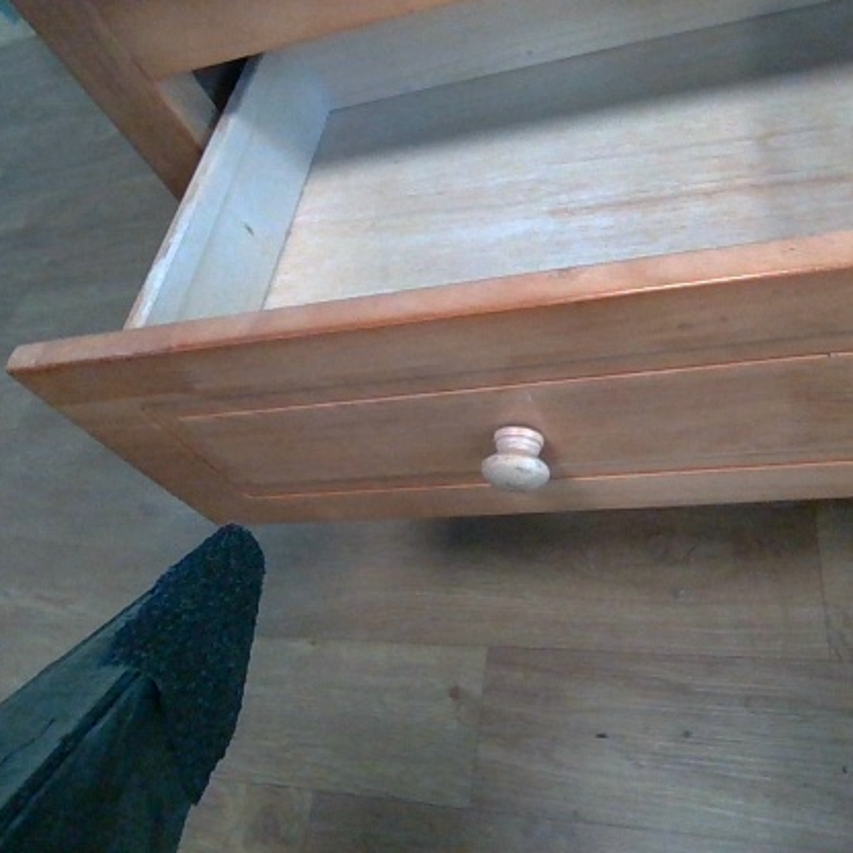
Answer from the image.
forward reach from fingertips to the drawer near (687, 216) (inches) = 12
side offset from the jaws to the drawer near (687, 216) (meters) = 0.08 to the right
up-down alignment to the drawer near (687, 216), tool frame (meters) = 0.06 down
